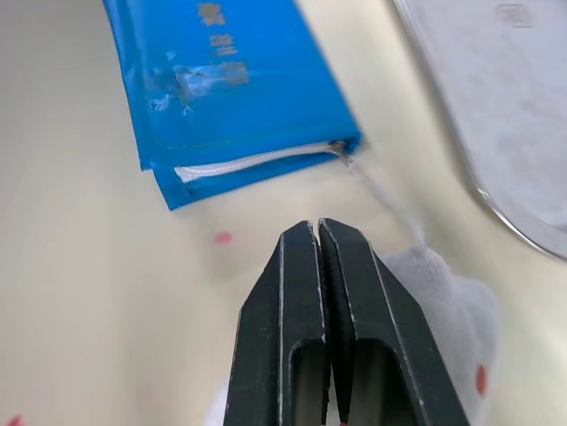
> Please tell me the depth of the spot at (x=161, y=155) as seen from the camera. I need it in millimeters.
122 mm
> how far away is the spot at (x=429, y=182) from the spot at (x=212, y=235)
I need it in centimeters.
10.0 cm
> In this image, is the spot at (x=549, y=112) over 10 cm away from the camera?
yes
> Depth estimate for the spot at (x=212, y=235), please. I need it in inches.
5.5 in
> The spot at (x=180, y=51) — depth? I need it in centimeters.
14.1 cm
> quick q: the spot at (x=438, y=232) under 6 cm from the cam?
no
